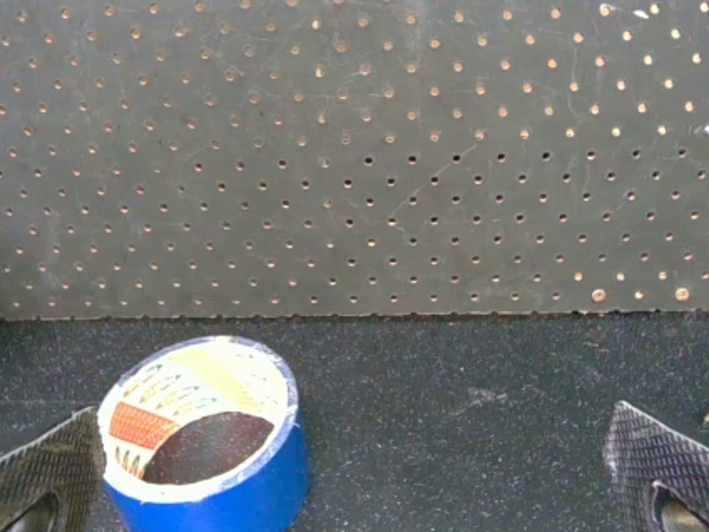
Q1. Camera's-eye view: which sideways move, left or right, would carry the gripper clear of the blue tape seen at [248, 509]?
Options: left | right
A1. right

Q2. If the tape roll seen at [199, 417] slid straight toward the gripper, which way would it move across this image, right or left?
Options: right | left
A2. right

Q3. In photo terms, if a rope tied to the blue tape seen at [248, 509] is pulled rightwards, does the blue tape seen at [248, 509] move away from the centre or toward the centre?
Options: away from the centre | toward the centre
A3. toward the centre

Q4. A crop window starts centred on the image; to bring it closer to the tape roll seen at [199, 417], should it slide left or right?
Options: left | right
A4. left

